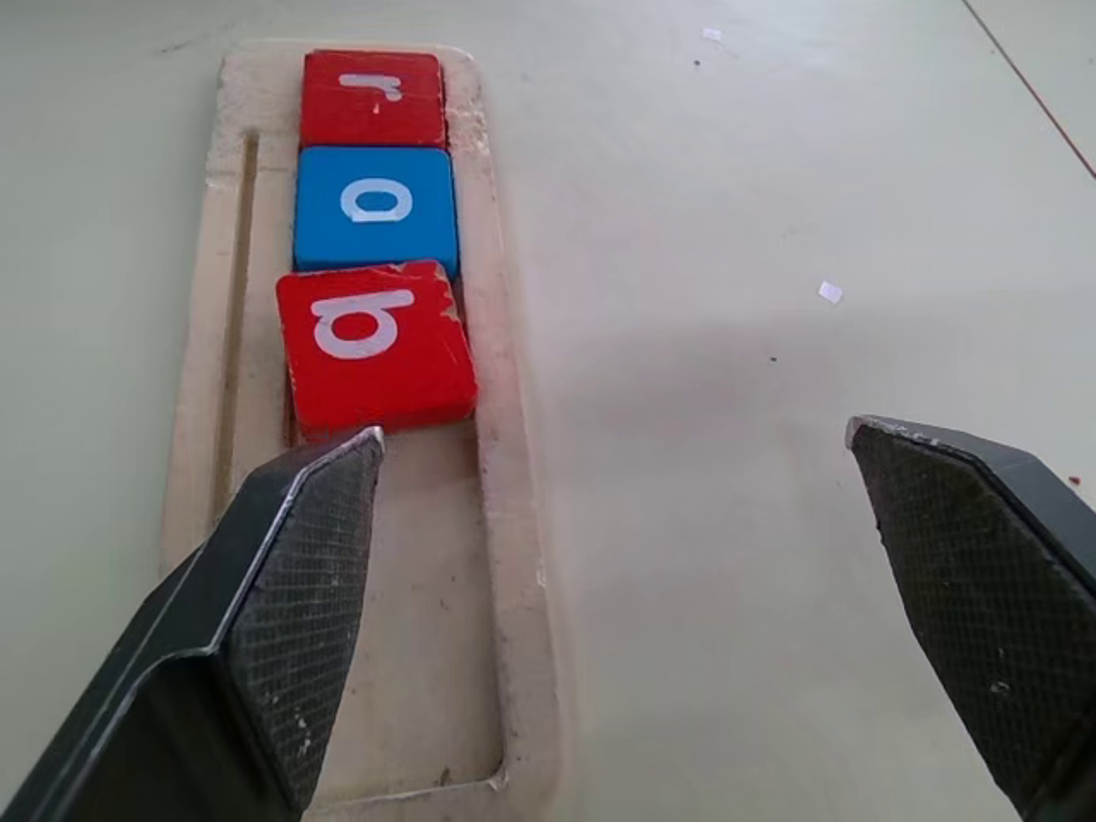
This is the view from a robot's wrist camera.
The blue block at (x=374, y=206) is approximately 3.2 cm in width.
